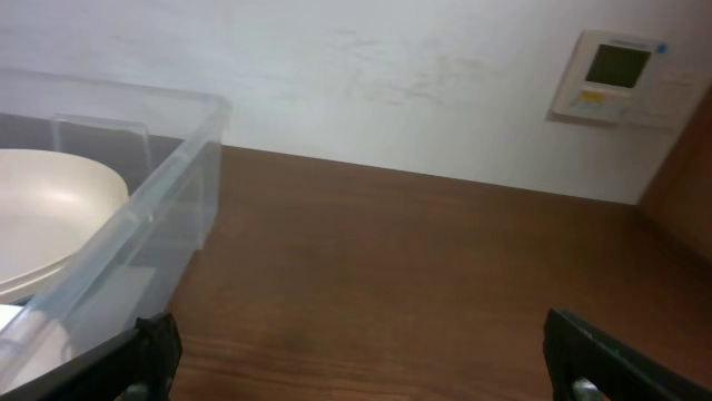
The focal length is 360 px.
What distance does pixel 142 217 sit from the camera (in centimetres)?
19.6

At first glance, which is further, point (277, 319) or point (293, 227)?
point (293, 227)

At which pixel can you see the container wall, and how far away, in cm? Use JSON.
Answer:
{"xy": [146, 212], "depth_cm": 20.0}

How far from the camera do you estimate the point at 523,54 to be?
0.530 metres

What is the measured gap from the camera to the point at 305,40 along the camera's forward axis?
53.1 centimetres

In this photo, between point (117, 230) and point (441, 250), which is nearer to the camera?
point (117, 230)

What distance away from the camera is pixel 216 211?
413 millimetres

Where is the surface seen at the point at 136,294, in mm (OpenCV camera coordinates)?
(-143, 63, 237)

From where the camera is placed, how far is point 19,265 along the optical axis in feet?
0.921

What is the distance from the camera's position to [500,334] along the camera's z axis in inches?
13.24

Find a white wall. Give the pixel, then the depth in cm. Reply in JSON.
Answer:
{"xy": [367, 78], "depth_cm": 55.5}

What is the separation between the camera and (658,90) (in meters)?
0.548

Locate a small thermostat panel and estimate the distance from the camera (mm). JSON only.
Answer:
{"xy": [614, 71], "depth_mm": 534}

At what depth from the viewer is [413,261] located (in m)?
0.415

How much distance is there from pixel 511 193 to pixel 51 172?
624 mm

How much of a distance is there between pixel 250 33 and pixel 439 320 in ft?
1.527

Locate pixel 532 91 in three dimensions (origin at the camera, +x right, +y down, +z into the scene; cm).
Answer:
(27.9, -16.6, 55.7)

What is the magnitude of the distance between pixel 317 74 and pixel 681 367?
0.548 m

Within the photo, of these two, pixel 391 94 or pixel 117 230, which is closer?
pixel 117 230

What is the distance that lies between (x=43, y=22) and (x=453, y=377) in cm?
71.4
